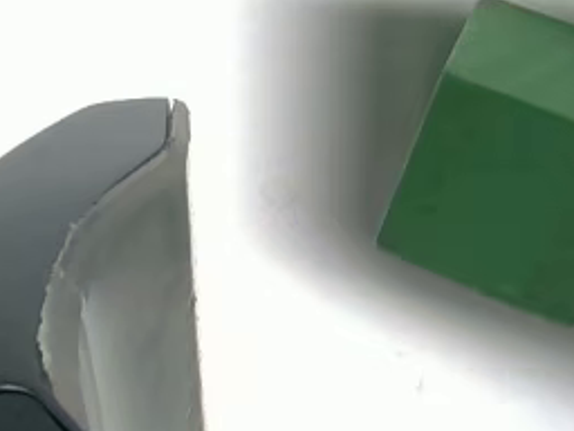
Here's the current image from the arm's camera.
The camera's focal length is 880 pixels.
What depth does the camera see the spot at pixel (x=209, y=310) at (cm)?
approximately 26 cm
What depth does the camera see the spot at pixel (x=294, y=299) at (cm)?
approximately 24 cm
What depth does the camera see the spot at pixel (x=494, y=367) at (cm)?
approximately 23 cm
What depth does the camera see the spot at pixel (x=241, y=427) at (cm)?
approximately 28 cm
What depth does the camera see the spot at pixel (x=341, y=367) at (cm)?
approximately 25 cm
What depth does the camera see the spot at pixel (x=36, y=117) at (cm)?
approximately 24 cm
